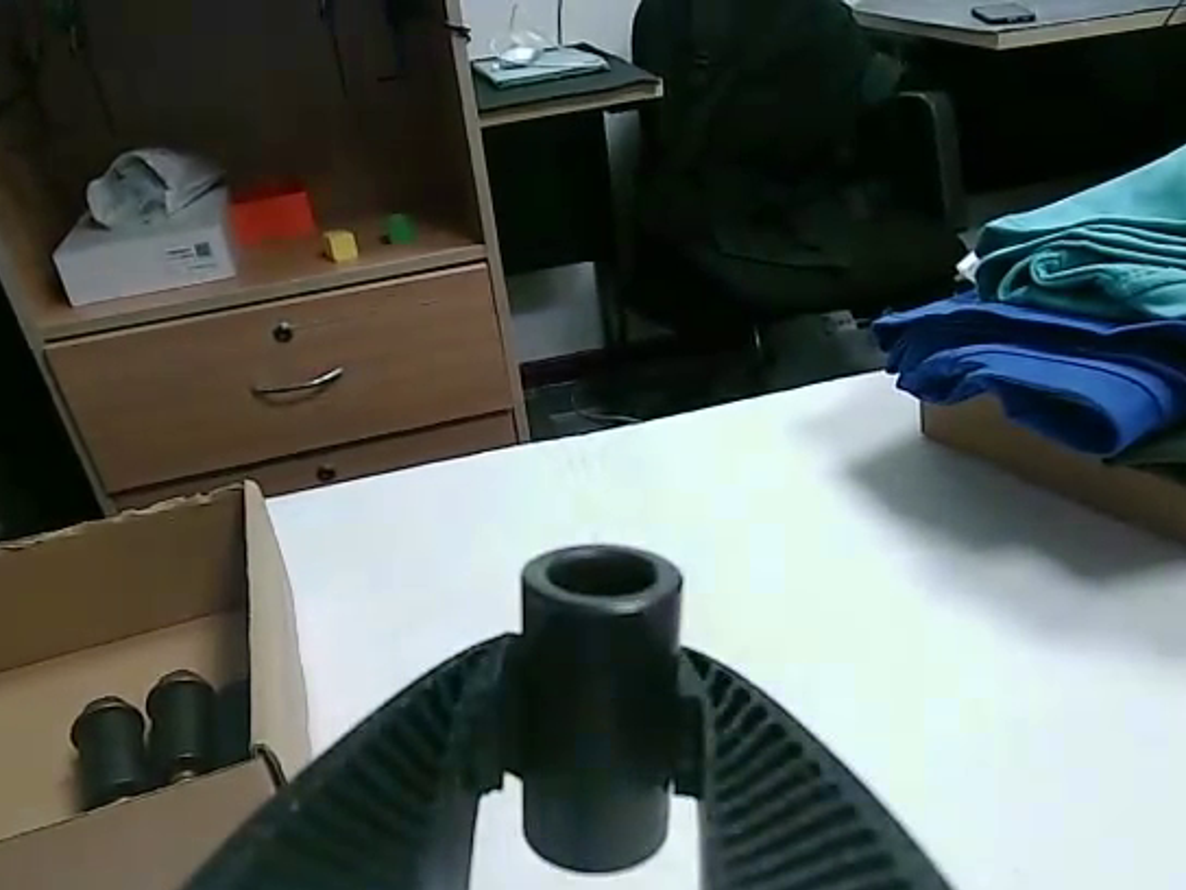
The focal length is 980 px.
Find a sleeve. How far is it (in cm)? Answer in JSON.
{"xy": [600, 631], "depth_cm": 11.8}
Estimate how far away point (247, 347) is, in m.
1.01
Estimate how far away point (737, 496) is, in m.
0.39
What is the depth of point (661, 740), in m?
0.12
